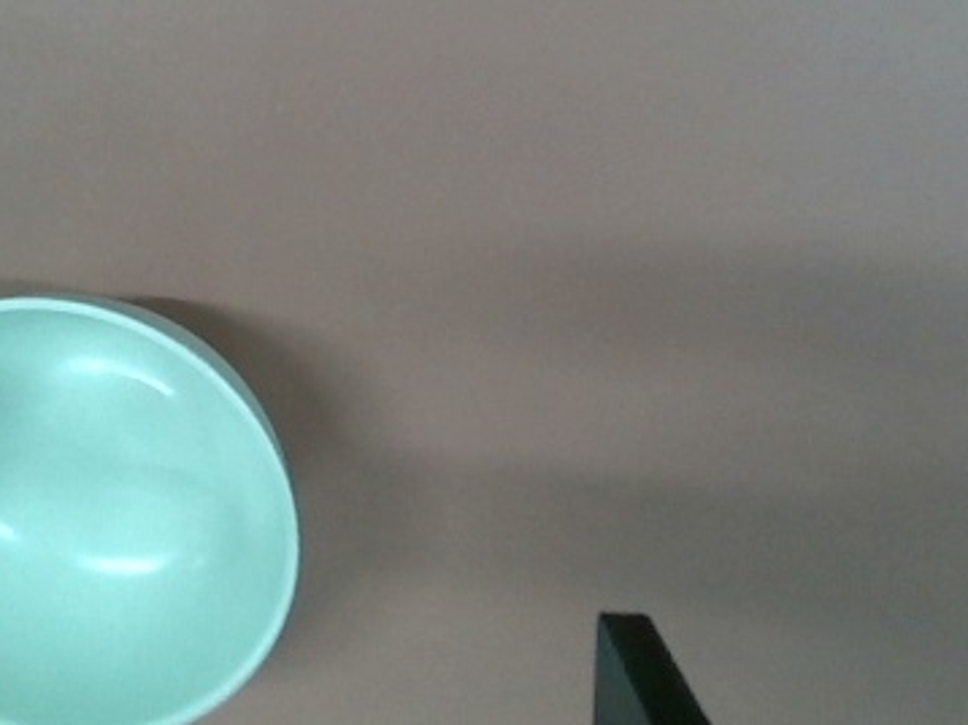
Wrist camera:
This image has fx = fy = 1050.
[INFO] the green bowl located at (55, 463) depth along approach from the fingertips (centimetres): 17.0
[INFO] end effector lateral offset to the green bowl located at (55, 463) (centimetres): left 8.7
